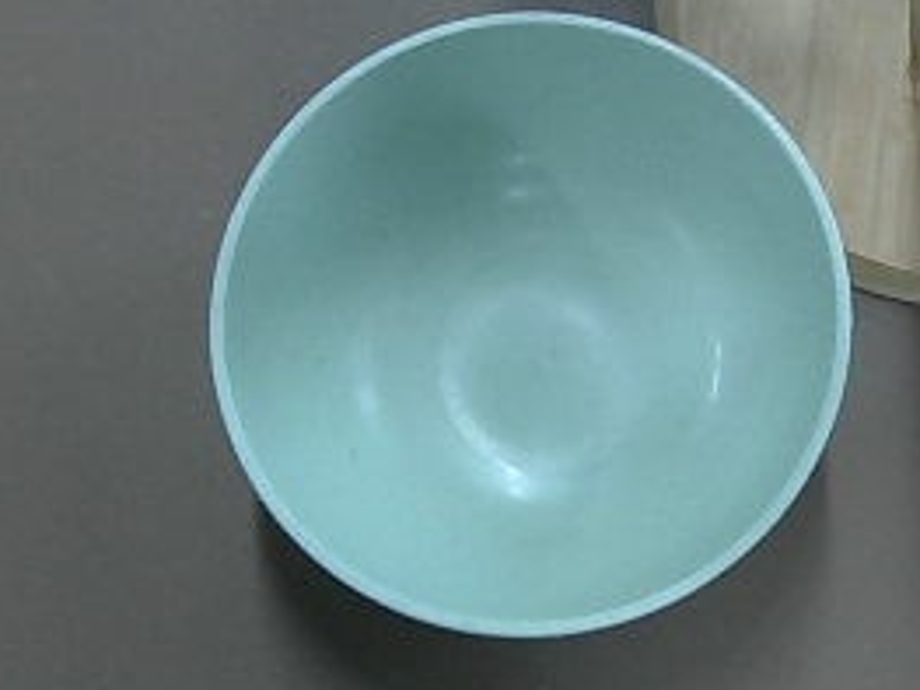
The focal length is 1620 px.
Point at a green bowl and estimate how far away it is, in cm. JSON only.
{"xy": [529, 337], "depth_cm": 38.8}
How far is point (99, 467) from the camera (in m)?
0.390
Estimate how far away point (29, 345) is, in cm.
39.5
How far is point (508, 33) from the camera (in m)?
0.355
